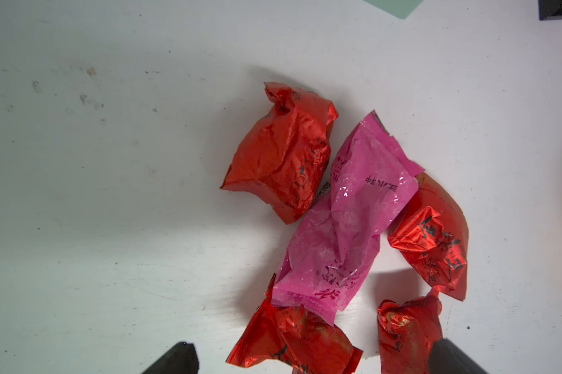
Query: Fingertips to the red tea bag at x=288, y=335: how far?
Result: Around 5.9 centimeters to the red tea bag at x=288, y=335.
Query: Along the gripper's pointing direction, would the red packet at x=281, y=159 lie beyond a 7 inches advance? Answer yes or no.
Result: No.
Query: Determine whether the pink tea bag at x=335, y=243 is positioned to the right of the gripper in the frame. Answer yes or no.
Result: Yes.
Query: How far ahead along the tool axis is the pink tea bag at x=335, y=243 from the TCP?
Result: Something like 6.4 centimeters.
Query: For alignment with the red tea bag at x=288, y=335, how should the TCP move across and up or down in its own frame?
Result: The in-plane displacement from the gripper axis to the red tea bag at x=288, y=335 amounts to 1.7 centimeters to the left and 4.1 centimeters down.
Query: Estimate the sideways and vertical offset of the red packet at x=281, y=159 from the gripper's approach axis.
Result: Aligning the claw with the red packet at x=281, y=159 in the gripper's frame takes 2.0 centimeters to the left and 5.0 centimeters up.
